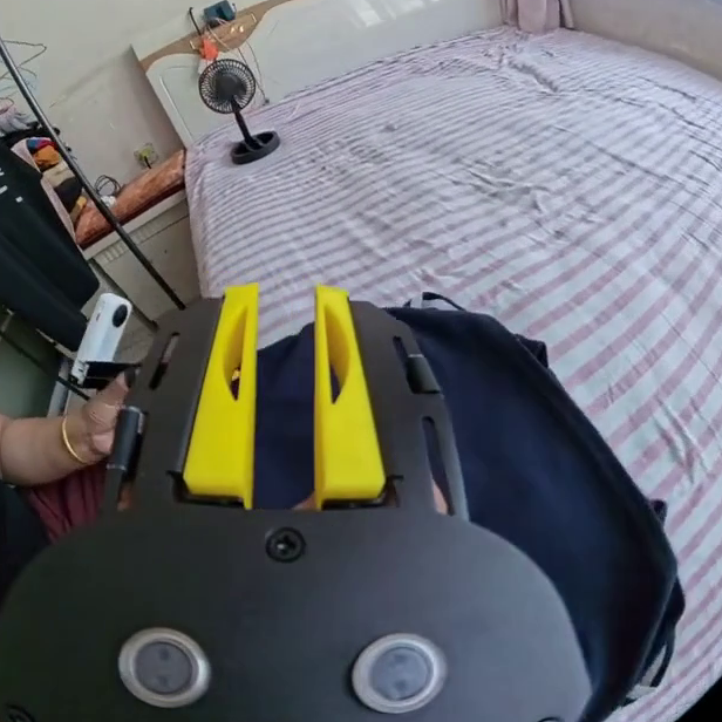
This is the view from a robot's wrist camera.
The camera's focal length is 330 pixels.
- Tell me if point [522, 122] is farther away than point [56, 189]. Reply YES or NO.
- NO
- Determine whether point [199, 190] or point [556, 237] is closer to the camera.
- Point [556, 237]
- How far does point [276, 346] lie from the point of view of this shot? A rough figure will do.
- 41 cm
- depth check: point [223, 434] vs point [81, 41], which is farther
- Point [81, 41]
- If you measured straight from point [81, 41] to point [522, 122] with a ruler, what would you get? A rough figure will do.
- 192 cm
